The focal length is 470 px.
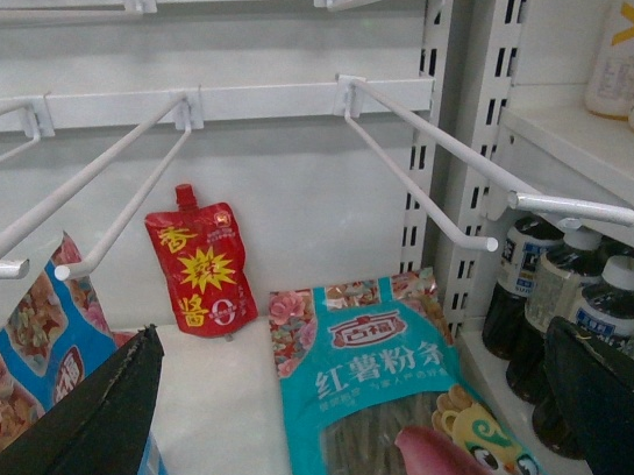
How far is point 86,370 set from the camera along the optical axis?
0.905 feet

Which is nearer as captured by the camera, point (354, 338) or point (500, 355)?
point (354, 338)

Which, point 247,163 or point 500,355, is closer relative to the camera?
point 247,163

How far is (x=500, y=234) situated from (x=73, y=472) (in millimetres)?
542

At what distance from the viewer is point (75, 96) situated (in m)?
0.395

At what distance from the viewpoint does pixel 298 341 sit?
502 mm

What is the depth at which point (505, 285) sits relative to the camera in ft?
1.778

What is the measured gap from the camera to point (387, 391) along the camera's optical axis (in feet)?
1.323

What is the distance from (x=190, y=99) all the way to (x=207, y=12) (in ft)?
0.244

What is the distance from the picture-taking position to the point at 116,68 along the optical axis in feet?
1.332

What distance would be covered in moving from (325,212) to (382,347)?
0.157 metres

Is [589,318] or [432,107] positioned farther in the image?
[432,107]

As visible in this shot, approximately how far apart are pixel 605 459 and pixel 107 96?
0.420 meters

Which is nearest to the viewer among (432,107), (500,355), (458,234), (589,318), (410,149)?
(458,234)

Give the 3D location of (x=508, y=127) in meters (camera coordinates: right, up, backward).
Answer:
(0.194, 0.111, -0.477)

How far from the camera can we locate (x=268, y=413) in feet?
1.443

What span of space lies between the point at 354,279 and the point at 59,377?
0.370 m

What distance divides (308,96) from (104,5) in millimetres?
179

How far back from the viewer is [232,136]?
0.455m

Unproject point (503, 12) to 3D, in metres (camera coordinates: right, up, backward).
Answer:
(0.175, 0.212, -0.443)

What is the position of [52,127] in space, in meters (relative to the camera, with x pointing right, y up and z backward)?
(-0.230, 0.096, -0.404)

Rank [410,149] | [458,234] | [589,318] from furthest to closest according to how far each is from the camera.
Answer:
1. [410,149]
2. [589,318]
3. [458,234]

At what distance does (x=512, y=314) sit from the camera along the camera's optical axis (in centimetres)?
53.9
